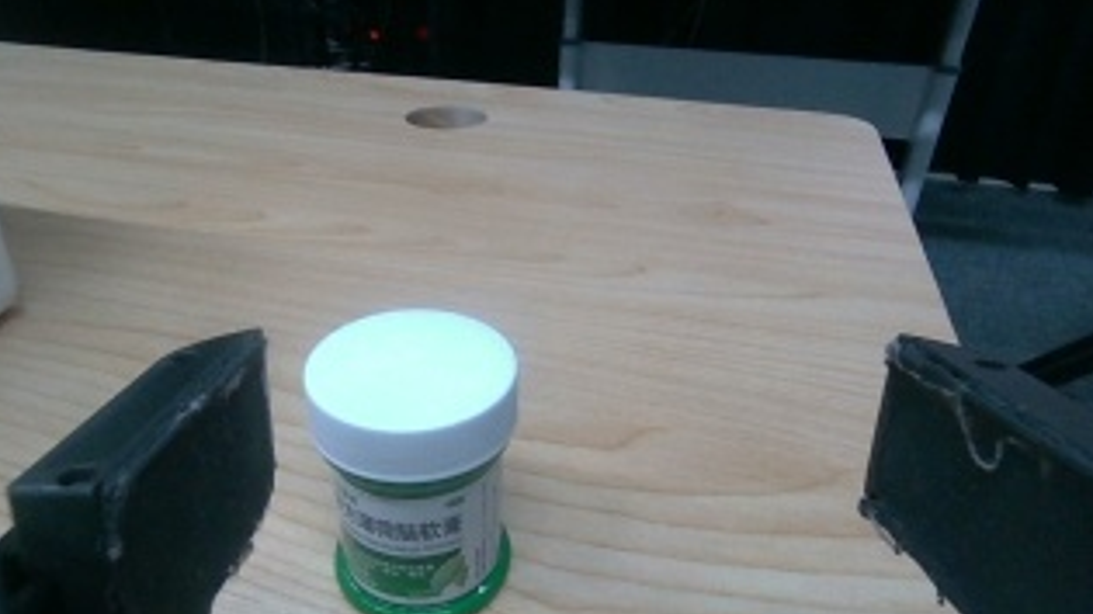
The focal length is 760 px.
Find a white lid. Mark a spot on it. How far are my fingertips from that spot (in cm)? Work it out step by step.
Where the fingertips would meet: at (554, 383), depth ≈ 11.2 cm
White lid: at (411, 369), depth ≈ 14.0 cm
Forward = object depth - fingertip depth = 14.0 - 11.2 = 2.8 cm
Right of the fingertips ≈ -2.4 cm
Down from the fingertips ≈ -0.1 cm
Distance = sqrt(forward^2 + right^2 + down^2) = sqrt(2.8^2 + (-2.4)^2 + (-0.1)^2) = 3.7 cm
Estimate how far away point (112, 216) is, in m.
0.331
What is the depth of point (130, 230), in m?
0.320
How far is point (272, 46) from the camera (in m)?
1.826
